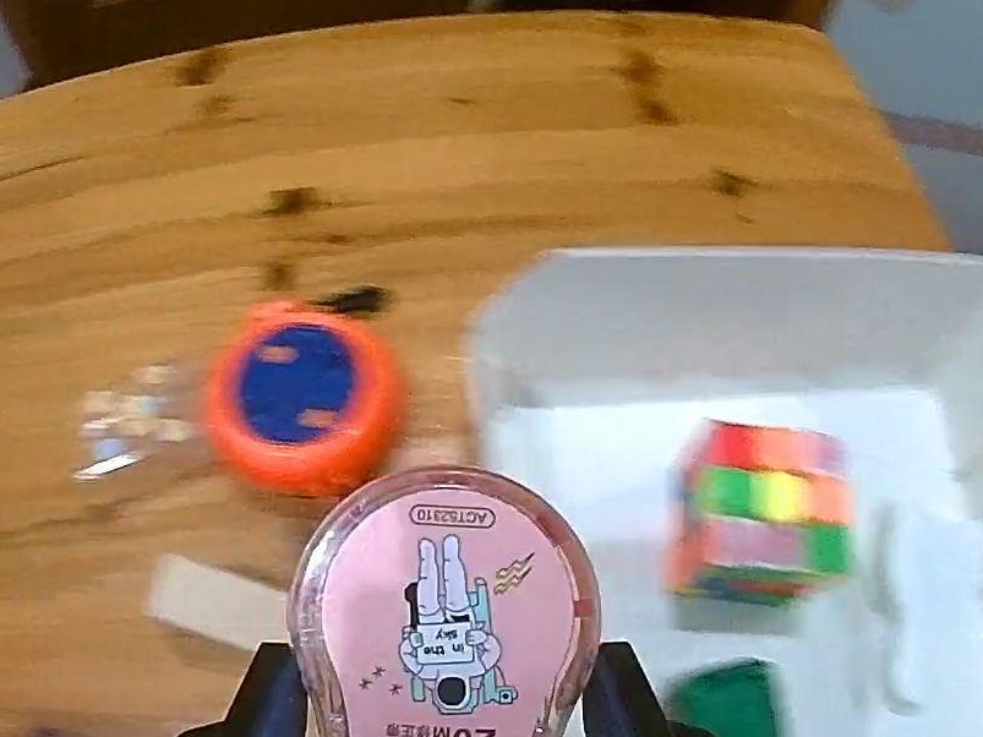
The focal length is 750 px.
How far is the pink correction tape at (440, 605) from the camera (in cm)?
10.9
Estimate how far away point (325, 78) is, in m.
0.40
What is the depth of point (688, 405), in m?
0.31
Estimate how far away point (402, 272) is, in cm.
34.4
